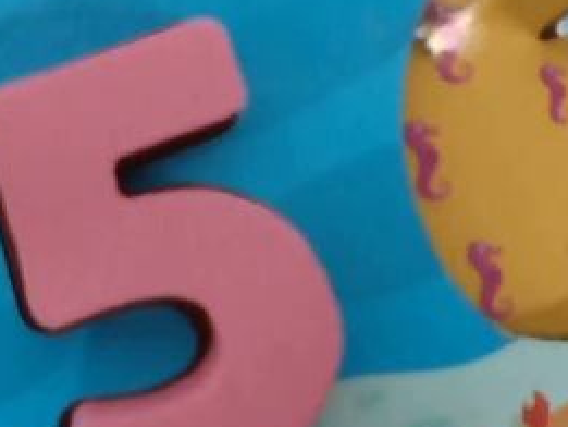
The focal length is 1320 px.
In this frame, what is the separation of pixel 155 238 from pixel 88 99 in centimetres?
1.3

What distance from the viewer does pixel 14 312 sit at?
113 millimetres

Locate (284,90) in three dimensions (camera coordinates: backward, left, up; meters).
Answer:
(-0.117, 0.000, 0.011)

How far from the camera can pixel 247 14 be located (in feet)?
0.380

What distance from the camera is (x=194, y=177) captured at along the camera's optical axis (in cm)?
11.5

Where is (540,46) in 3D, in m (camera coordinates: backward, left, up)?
(-0.123, -0.023, 0.015)

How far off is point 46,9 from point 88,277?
23mm

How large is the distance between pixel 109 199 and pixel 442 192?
0.104ft

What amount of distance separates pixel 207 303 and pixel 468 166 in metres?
0.029

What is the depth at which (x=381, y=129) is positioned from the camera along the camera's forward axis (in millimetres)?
118

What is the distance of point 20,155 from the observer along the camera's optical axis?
0.107 m

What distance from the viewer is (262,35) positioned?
116 mm

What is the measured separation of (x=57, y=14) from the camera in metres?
0.113

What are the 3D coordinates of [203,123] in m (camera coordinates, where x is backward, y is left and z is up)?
(-0.109, 0.007, 0.007)

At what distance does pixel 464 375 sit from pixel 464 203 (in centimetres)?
1.6

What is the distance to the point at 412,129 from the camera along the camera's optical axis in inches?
4.78

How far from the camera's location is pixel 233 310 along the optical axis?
11.1 centimetres

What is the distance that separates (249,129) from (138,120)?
12 millimetres
